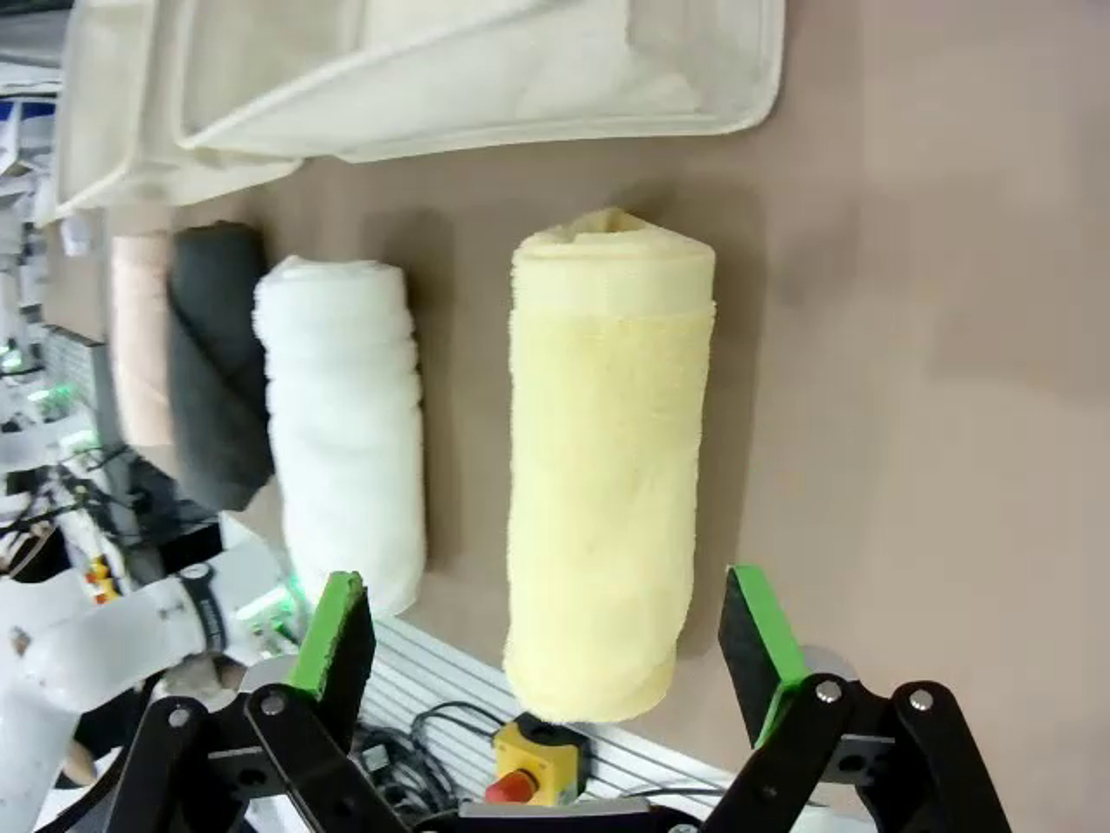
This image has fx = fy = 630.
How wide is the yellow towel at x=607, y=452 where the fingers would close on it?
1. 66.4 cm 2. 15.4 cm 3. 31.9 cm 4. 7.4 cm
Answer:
4
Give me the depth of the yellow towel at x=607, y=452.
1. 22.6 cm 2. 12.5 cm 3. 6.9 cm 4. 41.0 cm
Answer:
1
